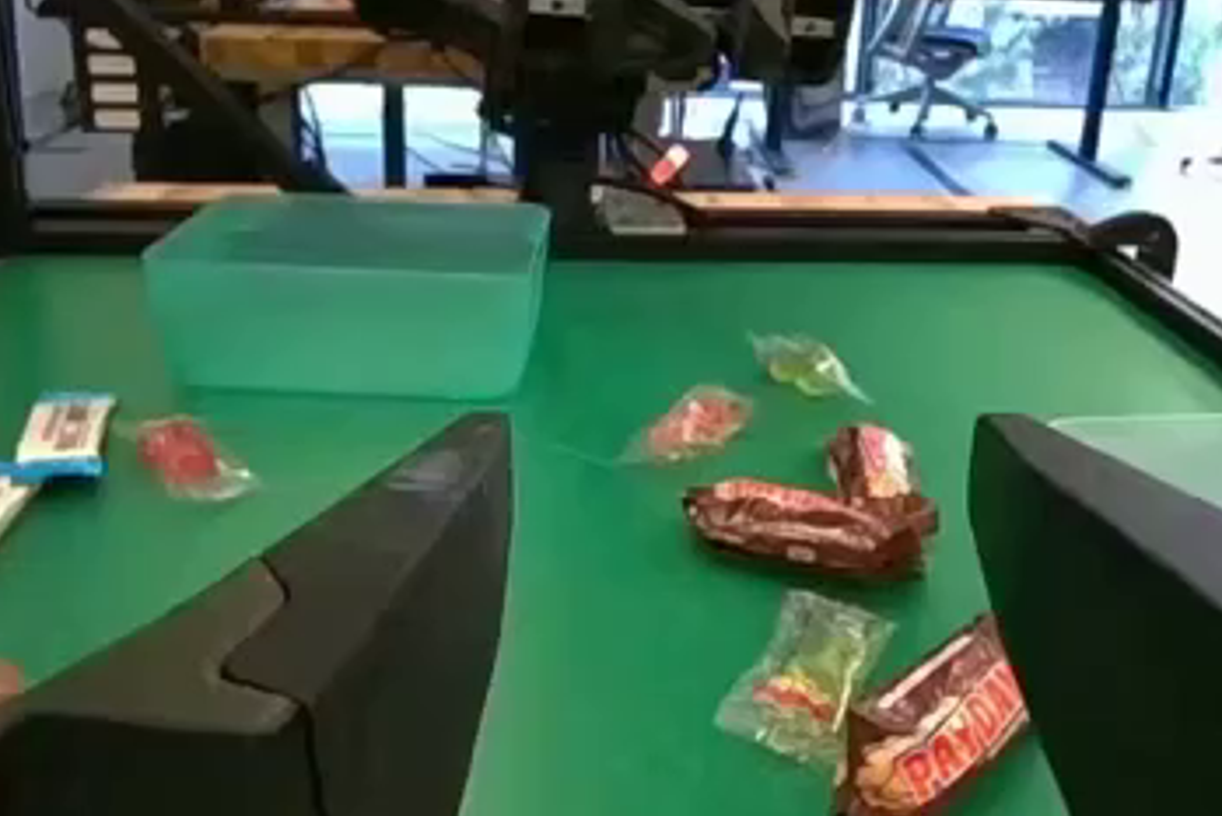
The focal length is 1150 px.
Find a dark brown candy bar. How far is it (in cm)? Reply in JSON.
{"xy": [936, 723], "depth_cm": 30.9}
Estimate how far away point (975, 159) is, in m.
4.153
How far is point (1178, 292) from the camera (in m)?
0.689
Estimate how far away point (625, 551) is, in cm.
43.1
